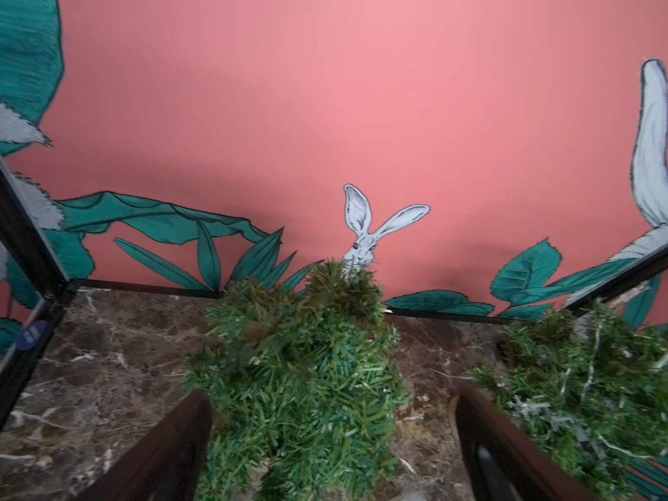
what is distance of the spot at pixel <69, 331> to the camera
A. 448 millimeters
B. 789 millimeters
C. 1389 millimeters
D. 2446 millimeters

A.

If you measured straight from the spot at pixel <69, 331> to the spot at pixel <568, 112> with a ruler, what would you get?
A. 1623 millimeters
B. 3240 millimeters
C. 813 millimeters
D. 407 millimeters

C.

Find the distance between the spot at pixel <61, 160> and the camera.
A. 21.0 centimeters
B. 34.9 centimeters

B.

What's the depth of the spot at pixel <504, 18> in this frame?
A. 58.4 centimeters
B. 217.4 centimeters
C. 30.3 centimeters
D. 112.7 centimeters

C.

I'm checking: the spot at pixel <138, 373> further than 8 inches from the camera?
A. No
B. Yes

B.

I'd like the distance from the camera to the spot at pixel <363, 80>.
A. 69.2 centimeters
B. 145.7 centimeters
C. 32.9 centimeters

C.

